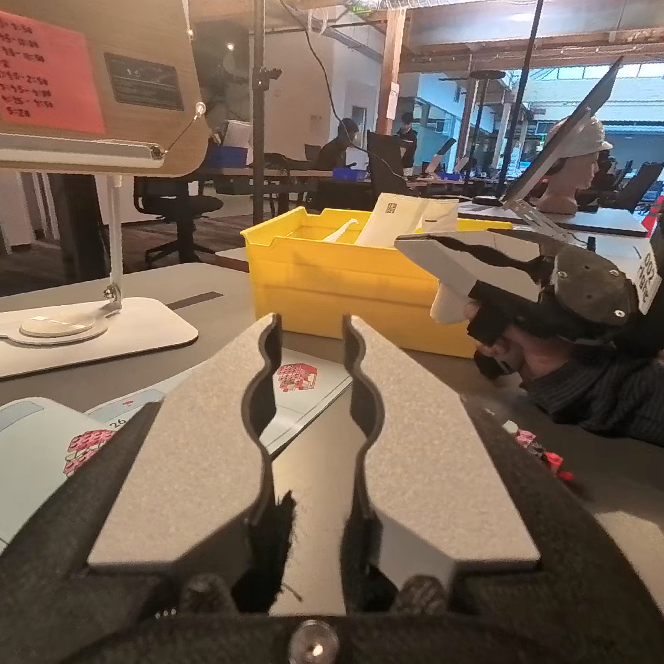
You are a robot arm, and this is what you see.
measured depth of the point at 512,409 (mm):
335
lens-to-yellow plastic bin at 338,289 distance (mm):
419
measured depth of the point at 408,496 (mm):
72
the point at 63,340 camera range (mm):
370
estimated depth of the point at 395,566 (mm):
70
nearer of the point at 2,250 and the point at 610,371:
point at 610,371
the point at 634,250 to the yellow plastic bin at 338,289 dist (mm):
1118
